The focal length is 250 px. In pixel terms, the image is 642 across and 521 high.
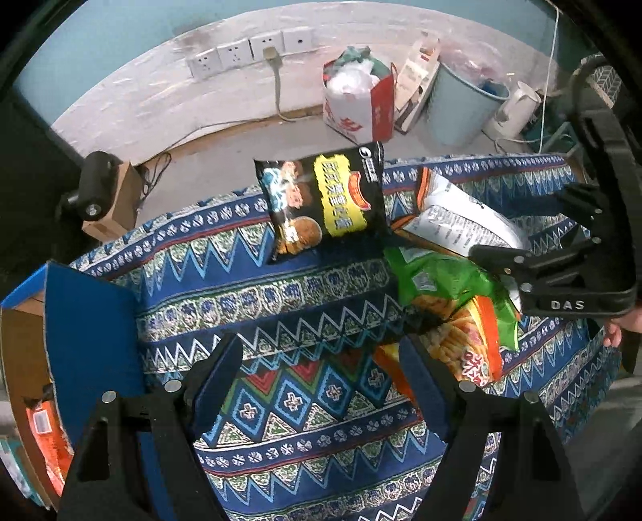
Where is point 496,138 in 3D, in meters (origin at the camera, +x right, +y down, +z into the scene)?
(0.725, -0.538, 0.701)

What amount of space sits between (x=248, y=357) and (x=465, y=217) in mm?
198

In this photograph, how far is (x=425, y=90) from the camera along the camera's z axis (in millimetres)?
520

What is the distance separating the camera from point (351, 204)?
0.588 feet

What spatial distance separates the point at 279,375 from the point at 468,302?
0.151 m

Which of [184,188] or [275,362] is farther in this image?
[184,188]

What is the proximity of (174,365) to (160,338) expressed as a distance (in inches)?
1.18

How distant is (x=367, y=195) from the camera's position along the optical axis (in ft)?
0.591

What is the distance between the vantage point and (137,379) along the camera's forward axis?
0.548 feet

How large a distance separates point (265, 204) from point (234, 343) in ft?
0.433

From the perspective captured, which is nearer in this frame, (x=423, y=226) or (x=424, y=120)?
(x=423, y=226)

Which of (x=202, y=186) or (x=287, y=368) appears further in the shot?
(x=202, y=186)

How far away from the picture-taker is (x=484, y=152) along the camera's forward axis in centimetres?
68.0

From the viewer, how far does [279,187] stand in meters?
0.176

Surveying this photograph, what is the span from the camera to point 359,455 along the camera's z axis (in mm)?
164

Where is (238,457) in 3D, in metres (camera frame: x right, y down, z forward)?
(-0.065, 0.152, 0.148)

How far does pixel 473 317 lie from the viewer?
141mm
